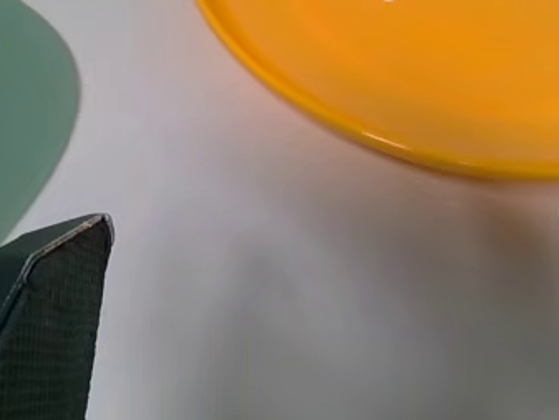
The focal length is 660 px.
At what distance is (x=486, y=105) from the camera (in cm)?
19.0

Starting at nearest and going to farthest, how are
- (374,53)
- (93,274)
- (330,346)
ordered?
(93,274) → (330,346) → (374,53)

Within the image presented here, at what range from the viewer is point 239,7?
0.196 meters

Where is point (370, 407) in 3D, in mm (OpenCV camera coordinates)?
(20, 44, 146)

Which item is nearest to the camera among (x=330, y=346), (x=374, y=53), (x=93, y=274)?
(x=93, y=274)

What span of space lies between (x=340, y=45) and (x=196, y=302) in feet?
0.305

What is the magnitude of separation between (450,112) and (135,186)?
0.092 m

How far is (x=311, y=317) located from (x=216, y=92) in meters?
0.080

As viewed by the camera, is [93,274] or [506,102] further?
[506,102]

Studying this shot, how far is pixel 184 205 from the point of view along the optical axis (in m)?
0.177

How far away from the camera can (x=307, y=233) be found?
0.565ft

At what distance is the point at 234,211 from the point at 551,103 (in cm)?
9.9

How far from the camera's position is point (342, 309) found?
160 millimetres

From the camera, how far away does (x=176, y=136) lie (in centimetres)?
19.1

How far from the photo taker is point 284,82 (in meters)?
0.175

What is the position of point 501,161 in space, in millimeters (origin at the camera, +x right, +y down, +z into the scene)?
(55, -12, 161)

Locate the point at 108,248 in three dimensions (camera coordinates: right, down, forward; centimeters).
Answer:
(-2.6, 0.6, 10.1)

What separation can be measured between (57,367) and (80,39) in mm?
158

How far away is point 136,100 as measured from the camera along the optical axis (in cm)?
19.8

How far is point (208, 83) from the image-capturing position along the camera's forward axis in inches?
7.97

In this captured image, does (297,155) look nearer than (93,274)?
No

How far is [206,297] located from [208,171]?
0.131 feet
